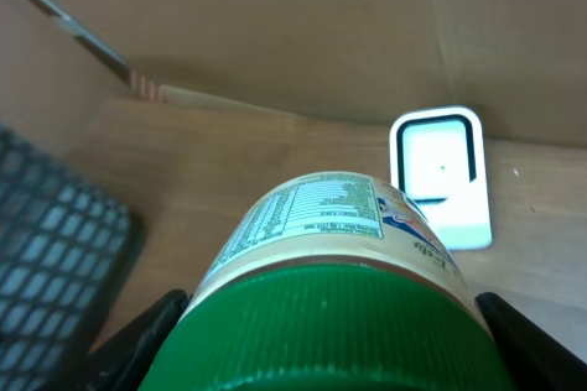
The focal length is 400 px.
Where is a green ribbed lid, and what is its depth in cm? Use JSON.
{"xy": [315, 327], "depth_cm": 5.8}
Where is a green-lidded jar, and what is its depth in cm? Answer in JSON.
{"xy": [331, 308], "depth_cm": 6.2}
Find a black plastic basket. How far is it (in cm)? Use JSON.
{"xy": [47, 236], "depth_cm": 44.8}
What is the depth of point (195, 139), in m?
0.662
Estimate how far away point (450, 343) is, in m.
0.062
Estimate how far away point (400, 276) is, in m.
0.071
